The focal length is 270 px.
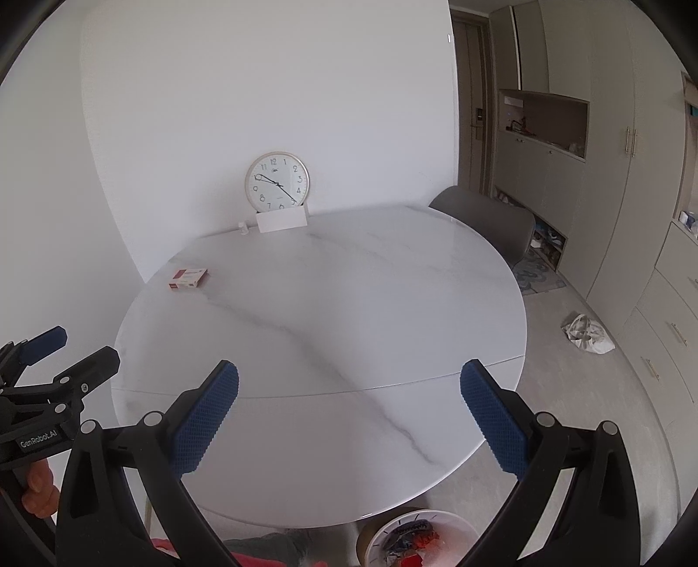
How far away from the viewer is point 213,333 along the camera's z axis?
599 mm

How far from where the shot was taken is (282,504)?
0.299 metres

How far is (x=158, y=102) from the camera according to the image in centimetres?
66.7

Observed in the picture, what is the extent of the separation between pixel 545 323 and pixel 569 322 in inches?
8.38

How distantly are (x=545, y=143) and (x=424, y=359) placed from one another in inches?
84.74

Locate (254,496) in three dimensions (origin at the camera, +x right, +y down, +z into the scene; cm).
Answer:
(-14.6, 32.4, 30.7)

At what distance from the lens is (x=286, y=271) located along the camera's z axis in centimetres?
76.9

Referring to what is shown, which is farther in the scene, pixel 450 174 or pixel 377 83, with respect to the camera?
pixel 450 174

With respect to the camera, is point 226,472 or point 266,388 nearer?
point 226,472

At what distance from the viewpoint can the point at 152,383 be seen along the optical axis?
1.581 feet

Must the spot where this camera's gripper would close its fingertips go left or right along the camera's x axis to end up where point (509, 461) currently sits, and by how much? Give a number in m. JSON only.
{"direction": "right", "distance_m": 0.052}

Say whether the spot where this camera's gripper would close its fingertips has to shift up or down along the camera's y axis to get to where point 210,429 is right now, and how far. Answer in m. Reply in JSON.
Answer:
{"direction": "down", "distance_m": 0.018}

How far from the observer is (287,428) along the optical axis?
0.406 metres

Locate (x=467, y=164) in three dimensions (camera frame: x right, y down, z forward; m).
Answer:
(1.282, -1.331, 2.480)

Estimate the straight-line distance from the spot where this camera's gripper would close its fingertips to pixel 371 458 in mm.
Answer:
321

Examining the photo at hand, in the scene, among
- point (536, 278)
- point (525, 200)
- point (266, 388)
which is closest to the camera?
point (266, 388)

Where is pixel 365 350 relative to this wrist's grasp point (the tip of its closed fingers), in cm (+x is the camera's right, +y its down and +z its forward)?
(3.3, 8.7, 39.6)

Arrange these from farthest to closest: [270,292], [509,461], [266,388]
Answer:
[270,292]
[266,388]
[509,461]

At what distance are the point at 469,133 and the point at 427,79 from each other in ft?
6.463

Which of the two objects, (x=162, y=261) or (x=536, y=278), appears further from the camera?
(x=536, y=278)

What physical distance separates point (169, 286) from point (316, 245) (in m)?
0.534

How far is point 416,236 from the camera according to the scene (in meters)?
0.857

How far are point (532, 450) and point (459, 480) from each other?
113.3 cm

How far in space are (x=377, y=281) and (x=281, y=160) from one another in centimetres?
60.0

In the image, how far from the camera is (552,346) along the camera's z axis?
1227 mm

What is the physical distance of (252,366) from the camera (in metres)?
0.516

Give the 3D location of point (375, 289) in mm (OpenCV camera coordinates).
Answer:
(68, 3, 667)
